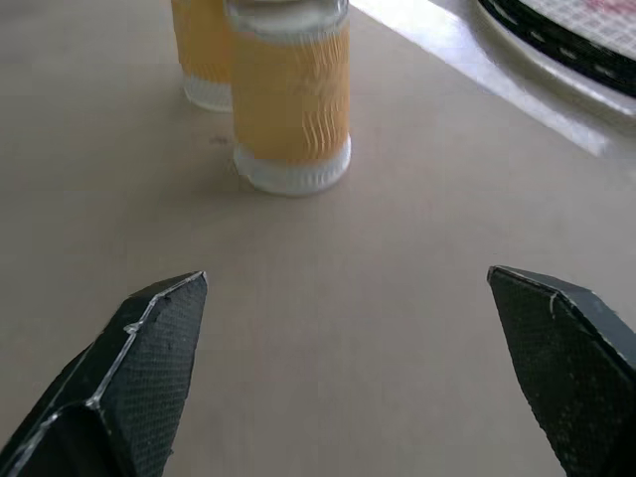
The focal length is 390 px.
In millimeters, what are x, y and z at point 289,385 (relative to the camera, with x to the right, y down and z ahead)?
(-9, 60, 158)

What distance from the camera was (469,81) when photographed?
27.2cm

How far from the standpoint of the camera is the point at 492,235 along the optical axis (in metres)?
0.198

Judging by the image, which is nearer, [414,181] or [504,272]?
[504,272]

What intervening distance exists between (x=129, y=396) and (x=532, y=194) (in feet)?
0.716

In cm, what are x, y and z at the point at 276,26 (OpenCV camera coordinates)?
(-1.5, -8.6, 15.9)

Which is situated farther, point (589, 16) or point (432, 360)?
point (589, 16)

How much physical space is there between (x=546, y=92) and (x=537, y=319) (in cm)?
24.6

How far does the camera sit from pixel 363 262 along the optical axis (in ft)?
0.627

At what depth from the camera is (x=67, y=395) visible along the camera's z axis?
0.057m

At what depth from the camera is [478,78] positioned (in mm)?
274

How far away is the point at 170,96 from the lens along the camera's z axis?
0.880 feet

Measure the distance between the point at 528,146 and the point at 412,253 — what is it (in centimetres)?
11.1

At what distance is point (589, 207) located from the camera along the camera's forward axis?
20.8 cm

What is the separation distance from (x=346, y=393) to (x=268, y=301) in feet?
0.172

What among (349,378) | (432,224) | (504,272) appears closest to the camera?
(504,272)

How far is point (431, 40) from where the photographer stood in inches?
11.95

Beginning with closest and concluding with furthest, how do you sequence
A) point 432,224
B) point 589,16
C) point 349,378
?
point 349,378 < point 432,224 < point 589,16

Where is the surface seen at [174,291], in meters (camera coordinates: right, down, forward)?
(-0.029, 0.011, 0.082)

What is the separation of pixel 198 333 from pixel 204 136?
0.177 metres

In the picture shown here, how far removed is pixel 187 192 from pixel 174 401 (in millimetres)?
157

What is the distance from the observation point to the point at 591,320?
0.215 feet

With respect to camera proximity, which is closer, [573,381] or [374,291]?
[573,381]
